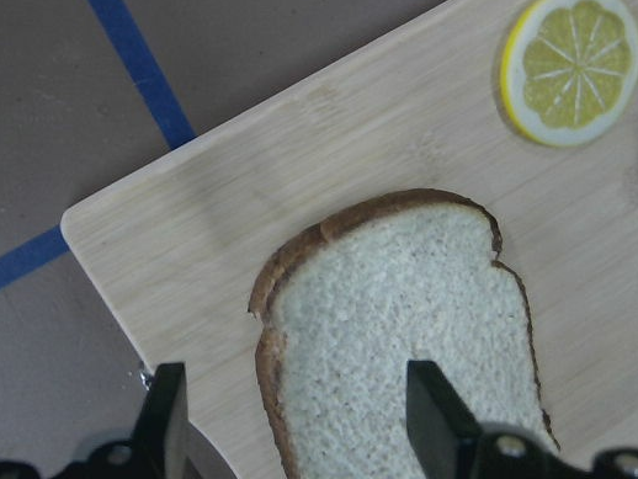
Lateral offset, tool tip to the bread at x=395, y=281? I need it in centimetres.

3.8 centimetres right

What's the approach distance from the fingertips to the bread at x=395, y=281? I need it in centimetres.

4.3 centimetres

